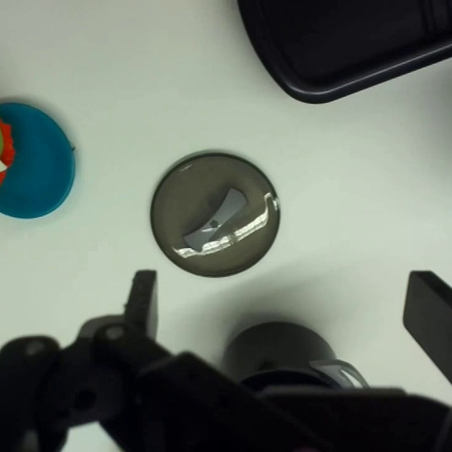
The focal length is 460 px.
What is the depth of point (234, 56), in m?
0.365
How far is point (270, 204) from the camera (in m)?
0.402
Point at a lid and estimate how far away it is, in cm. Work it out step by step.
Pixel: (215, 201)
Endpoints: (150, 214), (279, 214)
Size in pixels = 279 - 150 = 129 px
Real size ~ 11.3 cm
Distance = focal length * real size / size in pixels = 460 * 11.3 / 129 = 40.3 cm
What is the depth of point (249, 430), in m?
0.076
